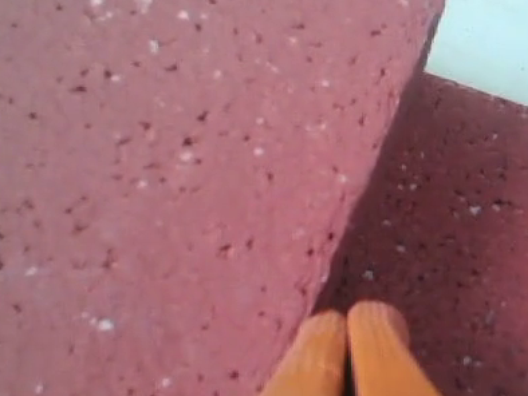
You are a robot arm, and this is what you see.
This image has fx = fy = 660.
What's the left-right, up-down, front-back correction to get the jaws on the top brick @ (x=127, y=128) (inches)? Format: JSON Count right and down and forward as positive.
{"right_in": -1.6, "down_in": -1.5, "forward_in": 0.8}

